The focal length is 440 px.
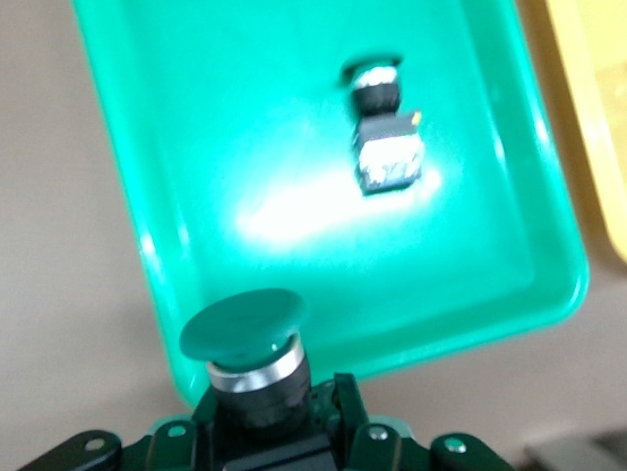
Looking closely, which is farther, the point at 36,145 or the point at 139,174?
the point at 36,145

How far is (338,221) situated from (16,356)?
223mm

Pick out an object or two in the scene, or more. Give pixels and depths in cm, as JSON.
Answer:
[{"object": "green-capped button", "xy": [245, 326], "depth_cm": 12.9}, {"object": "tray", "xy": [180, 136], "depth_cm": 28.3}]

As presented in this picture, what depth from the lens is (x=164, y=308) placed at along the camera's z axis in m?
0.26

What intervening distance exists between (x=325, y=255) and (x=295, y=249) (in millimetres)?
19

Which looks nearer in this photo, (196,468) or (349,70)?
(196,468)

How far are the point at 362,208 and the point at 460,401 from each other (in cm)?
13.8

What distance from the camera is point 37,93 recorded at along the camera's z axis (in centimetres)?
28.3

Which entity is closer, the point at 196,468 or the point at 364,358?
the point at 196,468

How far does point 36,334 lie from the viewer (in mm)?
278

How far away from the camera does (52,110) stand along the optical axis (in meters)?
0.28

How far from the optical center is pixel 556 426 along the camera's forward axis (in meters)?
0.28

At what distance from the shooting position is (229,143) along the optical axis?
28.3 centimetres

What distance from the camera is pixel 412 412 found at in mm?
278

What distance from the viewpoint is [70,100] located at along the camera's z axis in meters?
0.28

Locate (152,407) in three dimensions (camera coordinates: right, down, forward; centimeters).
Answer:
(-10.3, 10.9, 27.7)

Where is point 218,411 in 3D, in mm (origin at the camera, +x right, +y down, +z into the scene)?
(-28, 53, 131)

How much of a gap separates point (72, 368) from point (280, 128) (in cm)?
20.3
